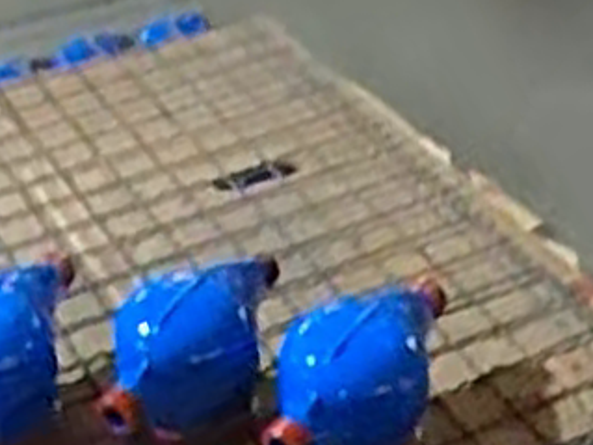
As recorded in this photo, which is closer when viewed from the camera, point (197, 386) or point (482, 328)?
point (197, 386)

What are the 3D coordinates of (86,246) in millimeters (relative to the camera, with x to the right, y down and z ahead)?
(-145, 16, 929)

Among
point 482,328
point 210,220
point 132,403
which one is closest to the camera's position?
point 132,403

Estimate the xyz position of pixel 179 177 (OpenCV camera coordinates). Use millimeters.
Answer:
(-86, -33, 996)

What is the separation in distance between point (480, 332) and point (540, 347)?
0.038 meters

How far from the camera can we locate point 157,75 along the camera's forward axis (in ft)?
3.610

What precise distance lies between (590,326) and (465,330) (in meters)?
0.077

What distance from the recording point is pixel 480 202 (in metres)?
0.976

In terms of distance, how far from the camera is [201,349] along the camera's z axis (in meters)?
0.749

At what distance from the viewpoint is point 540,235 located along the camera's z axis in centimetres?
95.1

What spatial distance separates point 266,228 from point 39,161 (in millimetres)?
188

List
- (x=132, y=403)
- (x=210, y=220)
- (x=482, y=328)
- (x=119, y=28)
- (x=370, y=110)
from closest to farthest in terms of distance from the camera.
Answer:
(x=132, y=403), (x=482, y=328), (x=210, y=220), (x=370, y=110), (x=119, y=28)

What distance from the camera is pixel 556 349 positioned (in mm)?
849

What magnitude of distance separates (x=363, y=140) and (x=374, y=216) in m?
0.092

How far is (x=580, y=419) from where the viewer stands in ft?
2.605

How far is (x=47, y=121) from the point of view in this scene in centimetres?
105.2

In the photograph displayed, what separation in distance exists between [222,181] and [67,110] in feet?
0.496

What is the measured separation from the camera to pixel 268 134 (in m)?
1.044

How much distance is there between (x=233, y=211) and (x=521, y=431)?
283 millimetres

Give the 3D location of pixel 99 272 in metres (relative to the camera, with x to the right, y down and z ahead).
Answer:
(-0.133, 0.034, 0.909)

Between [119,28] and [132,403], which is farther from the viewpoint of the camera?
[119,28]

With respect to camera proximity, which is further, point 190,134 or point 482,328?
point 190,134

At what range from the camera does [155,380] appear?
73.8 cm
